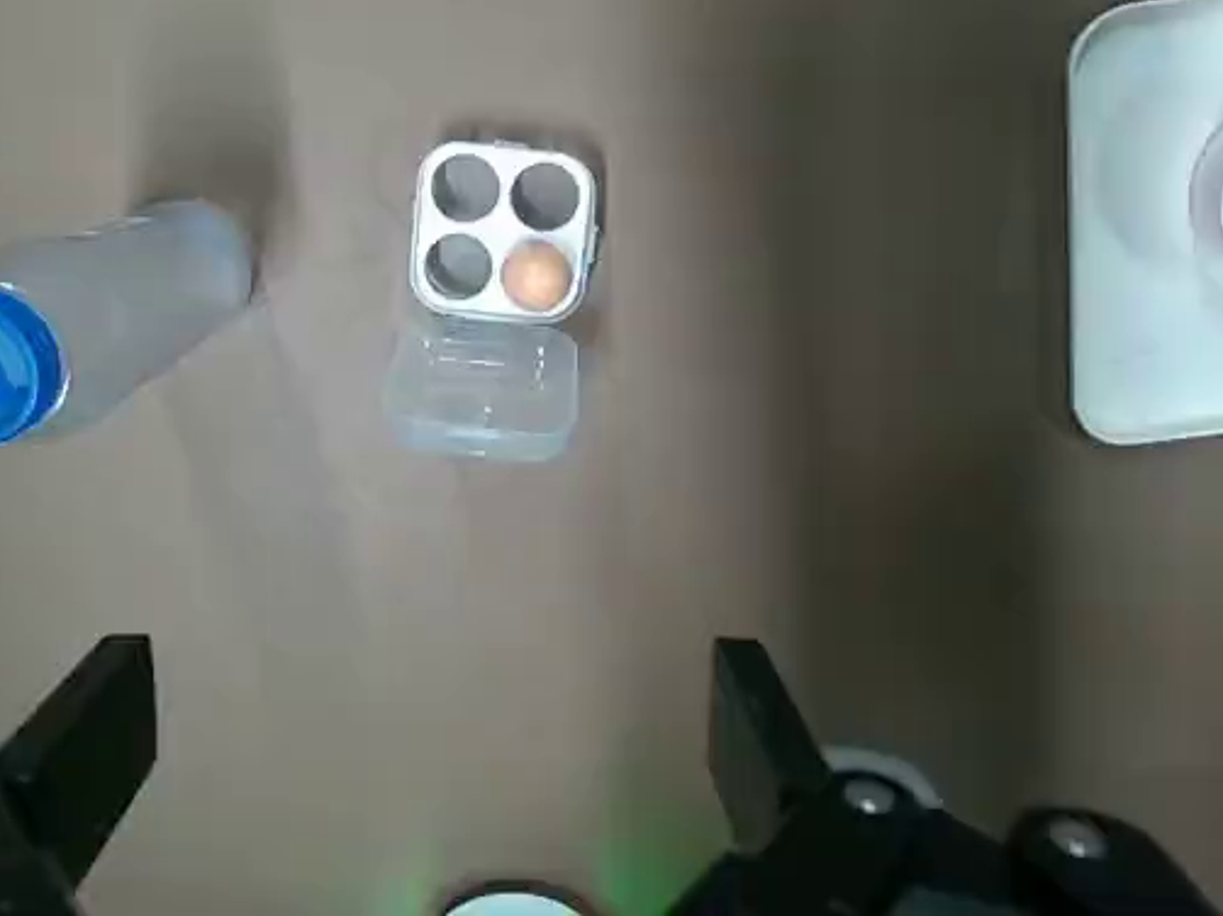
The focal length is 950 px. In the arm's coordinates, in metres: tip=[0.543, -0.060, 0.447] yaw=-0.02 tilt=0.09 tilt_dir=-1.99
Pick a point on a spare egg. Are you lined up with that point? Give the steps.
Spare egg: pixel (539, 271)
Spot straight below the gripper: (511, 284)
Gap right in the image ~ 0.017 m
Gap up in the image ~ 0.008 m
Image right, in the arm's axes = (cos(yaw), sin(yaw)) = (cos(-0.02), sin(-0.02)) = (1.000, -0.020)
Image up, in the arm's axes = (-sin(yaw), cos(yaw)) = (0.020, 1.000)
Move = gap right * image right + gap up * image up = 0.017 * (1.000, -0.020) + 0.008 * (0.020, 1.000) = (0.017, 0.008) m
Goal = tip + move = (0.543, -0.060) + (0.017, 0.008) = (0.560, -0.052) m
Distance to move = sqrt(0.017**2 + 0.008**2) = 0.019 m
Lined up (within 0.02 m)? 0.019 < 0.02, so yes
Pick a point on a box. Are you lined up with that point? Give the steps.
Box: pixel (505, 164)
Spot straight below the gripper: (511, 284)
Gap right in the image ~ -0.003 m
Gap up in the image ~ 0.069 m
Image right, in the arm's axes = (cos(yaw), sin(yaw)) = (cos(-0.02), sin(-0.02)) = (1.000, -0.020)
Image up, in the arm's axes = (-sin(yaw), cos(yaw)) = (0.020, 1.000)
Move = gap right * image right + gap up * image up = -0.003 * (1.000, -0.020) + 0.069 * (0.020, 1.000) = (-0.002, 0.069) m
Goal = tip + move = (0.543, -0.060) + (-0.002, 0.069) = (0.541, 0.009) m
Distance to move = sqrt((-0.002)**2 + 0.069**2) = 0.069 m
Lined up (within 0.02 m)? 0.069 >= 0.02, so no
